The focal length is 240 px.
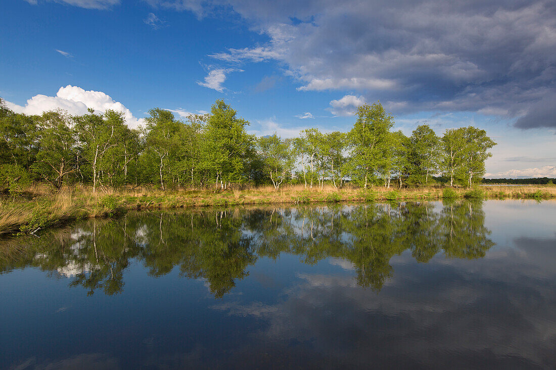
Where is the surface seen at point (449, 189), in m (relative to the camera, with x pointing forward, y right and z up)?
(37.31, 26.45, -0.70)

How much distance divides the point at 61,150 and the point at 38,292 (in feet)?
90.3

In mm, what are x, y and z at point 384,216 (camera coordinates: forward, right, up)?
(19531, 8611, -2577)

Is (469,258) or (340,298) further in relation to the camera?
(469,258)

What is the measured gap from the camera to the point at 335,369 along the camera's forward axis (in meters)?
3.75

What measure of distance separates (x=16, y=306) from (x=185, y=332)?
4.66m

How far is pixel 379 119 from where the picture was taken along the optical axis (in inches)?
1490

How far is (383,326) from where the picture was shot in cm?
483

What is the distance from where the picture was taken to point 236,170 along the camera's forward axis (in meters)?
33.2

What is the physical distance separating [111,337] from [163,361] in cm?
148

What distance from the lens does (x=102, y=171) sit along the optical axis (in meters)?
29.8

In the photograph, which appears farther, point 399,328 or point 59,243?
point 59,243

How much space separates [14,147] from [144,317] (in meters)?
31.4

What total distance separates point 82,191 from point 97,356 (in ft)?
85.6

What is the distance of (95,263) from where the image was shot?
349 inches

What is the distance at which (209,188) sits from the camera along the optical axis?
37250 mm

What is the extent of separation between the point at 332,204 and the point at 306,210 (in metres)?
7.06

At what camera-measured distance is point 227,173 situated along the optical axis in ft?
109

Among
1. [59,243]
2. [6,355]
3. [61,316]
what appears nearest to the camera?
[6,355]

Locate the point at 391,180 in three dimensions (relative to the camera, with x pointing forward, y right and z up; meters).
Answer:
(51.78, 24.35, 0.98)

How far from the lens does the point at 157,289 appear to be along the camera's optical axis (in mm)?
6879

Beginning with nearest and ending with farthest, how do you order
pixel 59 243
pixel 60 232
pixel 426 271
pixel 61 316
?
pixel 61 316 → pixel 426 271 → pixel 59 243 → pixel 60 232

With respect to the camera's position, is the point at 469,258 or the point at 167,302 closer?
the point at 167,302
